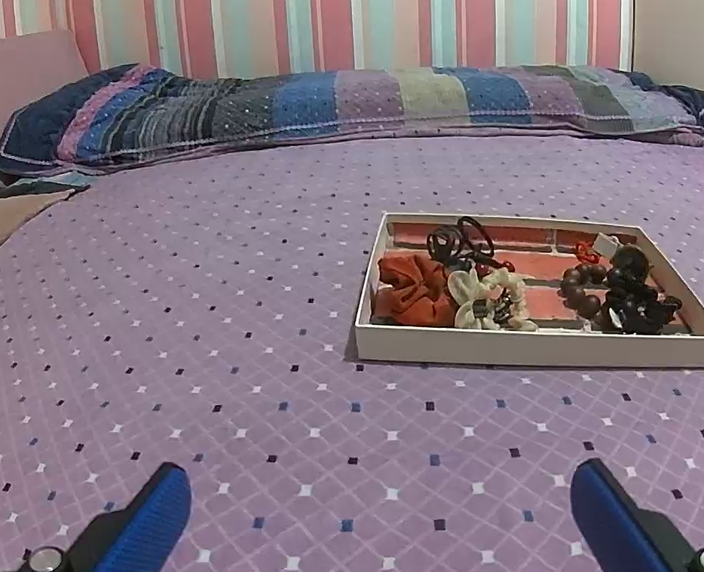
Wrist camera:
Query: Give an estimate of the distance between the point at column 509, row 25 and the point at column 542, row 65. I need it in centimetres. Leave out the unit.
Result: 20.4
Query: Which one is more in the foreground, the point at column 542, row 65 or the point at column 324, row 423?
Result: point at column 324, row 423
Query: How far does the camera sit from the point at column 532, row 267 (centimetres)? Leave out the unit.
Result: 49.8
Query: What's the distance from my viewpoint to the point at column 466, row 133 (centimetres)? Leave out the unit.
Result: 108.8
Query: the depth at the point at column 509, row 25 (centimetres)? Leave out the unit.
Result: 150.5
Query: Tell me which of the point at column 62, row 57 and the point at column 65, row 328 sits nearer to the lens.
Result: point at column 65, row 328
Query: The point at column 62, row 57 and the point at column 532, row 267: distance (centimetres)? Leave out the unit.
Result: 194.5
